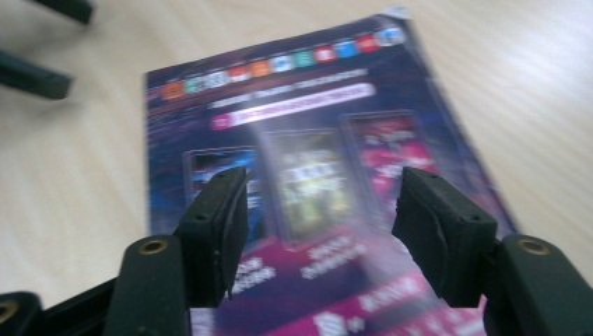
What's the depth to the point at (543, 234)? A rough figure will do.
Answer: 16 centimetres
What's the depth to the blurred magazine cover located at (308, 119)? A rough figure will do.
Answer: 19 centimetres
What's the depth to the point at (532, 69)? A rough figure will do.
Answer: 20 centimetres
What's the depth to the point at (134, 136)? A rough figure will do.
Answer: 20 centimetres
What's the depth to the point at (462, 69)? A rough figure will do.
Answer: 20 centimetres
